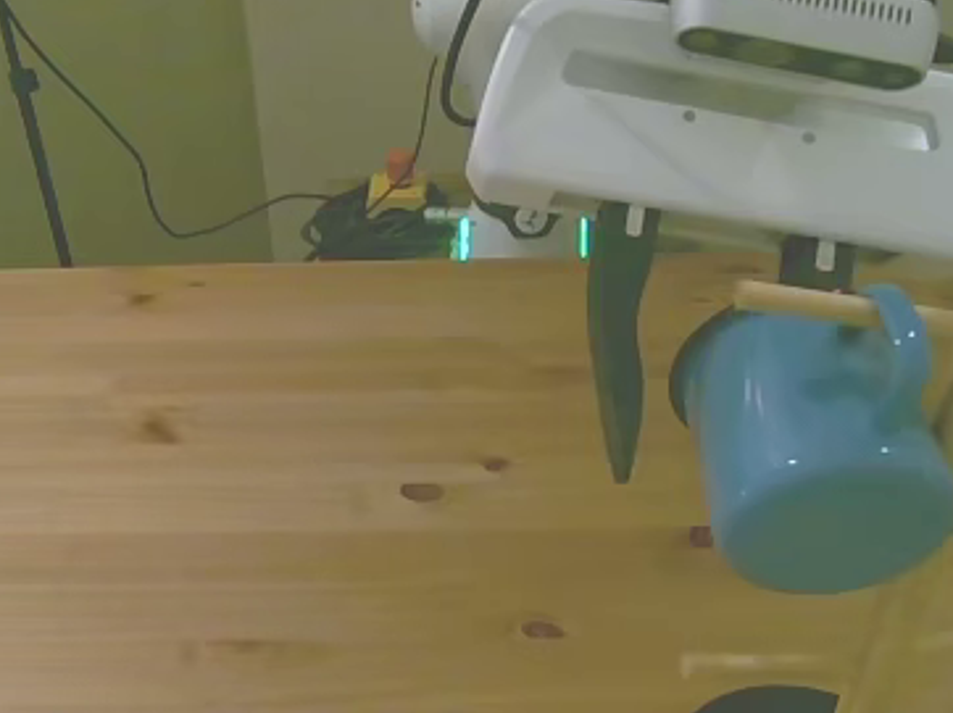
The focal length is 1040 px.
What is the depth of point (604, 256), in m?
0.39
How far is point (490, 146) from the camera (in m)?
0.39
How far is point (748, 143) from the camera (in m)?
0.38
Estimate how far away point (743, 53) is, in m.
0.39
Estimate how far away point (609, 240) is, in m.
0.38
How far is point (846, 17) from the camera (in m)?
0.39
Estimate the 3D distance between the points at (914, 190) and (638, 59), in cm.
11.2
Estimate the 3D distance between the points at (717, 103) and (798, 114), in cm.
3.1
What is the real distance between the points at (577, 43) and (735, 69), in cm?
6.1
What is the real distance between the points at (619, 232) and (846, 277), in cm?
8.5
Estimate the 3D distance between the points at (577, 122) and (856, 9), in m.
0.11
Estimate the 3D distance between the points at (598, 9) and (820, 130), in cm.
9.4
